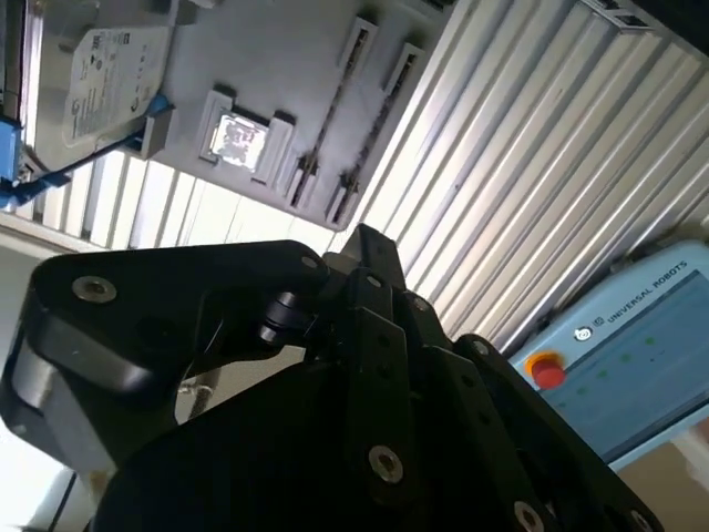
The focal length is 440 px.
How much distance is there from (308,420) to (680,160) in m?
0.417

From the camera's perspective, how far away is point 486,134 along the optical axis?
1.138 ft

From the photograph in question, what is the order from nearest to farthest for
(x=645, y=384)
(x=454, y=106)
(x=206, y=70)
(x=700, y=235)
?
(x=206, y=70) < (x=454, y=106) < (x=700, y=235) < (x=645, y=384)

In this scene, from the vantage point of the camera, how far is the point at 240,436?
6.5cm

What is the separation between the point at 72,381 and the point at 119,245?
1.212 feet

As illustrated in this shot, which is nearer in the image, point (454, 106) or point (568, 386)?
point (454, 106)

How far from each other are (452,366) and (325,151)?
0.903 feet

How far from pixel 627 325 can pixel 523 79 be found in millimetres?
247

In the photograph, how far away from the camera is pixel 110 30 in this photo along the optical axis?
0.221 m

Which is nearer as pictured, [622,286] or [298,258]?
[298,258]

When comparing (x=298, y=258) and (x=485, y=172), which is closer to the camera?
(x=298, y=258)

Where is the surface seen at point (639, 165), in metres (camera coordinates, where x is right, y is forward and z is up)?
(0.238, 0.361, 0.083)

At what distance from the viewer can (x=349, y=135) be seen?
337 mm

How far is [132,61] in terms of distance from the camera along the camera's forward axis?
257 mm

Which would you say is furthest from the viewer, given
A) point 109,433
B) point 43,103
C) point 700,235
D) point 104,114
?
point 700,235

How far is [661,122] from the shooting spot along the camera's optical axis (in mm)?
344

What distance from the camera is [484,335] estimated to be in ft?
1.474

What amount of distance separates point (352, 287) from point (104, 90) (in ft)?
0.695

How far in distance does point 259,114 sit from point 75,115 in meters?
0.135

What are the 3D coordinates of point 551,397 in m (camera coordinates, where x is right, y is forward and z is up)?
(0.207, 0.456, -0.138)

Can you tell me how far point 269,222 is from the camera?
38.3 centimetres

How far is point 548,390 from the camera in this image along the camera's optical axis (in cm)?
45.1

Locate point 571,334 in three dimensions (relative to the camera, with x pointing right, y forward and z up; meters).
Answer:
(0.206, 0.412, -0.065)
